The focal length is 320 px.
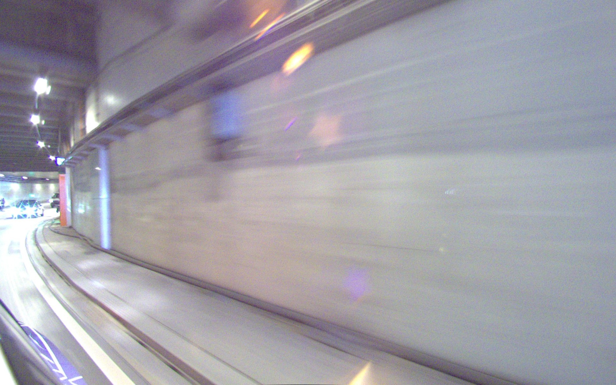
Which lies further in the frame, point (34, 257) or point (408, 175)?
point (34, 257)

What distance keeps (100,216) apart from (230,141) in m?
6.72

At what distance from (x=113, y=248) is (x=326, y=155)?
7753 millimetres

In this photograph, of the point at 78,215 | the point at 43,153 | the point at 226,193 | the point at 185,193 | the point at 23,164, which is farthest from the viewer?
the point at 23,164

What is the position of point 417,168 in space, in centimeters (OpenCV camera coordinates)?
(96, -19, 268)

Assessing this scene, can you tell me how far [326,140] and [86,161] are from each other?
10.9 meters

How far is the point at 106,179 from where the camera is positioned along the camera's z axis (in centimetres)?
873

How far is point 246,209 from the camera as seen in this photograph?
4232mm

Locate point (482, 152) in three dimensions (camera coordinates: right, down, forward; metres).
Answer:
(1.32, -0.28, 2.36)

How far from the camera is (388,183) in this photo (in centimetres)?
285

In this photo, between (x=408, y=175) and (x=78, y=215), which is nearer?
(x=408, y=175)

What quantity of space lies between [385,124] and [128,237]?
6826mm

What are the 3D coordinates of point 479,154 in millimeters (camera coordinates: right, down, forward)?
(1305, -267, 2375)

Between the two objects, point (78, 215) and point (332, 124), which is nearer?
point (332, 124)

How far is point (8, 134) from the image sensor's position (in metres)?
17.9

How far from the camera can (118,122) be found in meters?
6.45

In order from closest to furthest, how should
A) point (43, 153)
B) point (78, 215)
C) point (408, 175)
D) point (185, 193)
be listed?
point (408, 175)
point (185, 193)
point (78, 215)
point (43, 153)

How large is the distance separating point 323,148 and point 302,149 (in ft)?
1.04

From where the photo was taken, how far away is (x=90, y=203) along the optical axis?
10.5 meters

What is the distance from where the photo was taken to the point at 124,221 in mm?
7738

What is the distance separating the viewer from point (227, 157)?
4427mm

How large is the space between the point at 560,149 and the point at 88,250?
10.4 metres

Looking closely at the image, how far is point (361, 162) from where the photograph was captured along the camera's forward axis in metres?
3.07
